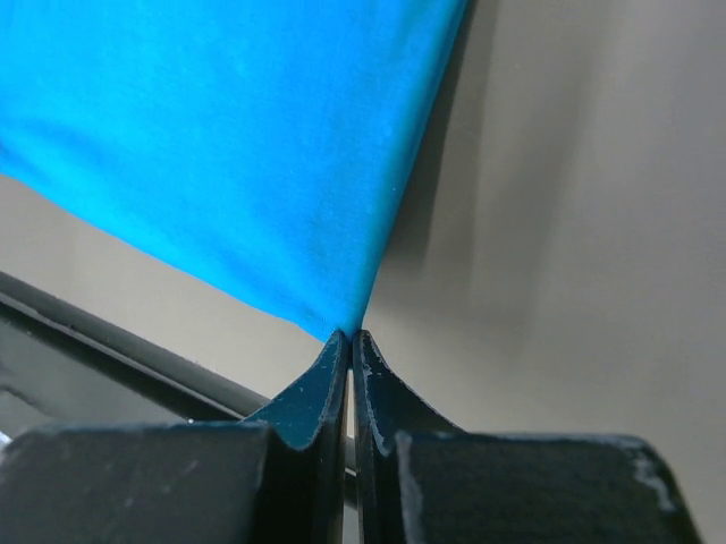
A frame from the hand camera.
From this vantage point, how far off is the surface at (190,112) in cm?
around 16.4 cm
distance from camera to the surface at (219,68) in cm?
around 15.3 cm
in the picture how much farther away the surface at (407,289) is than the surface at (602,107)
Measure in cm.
around 4.5 cm
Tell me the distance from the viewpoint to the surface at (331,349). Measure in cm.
around 11.9 cm
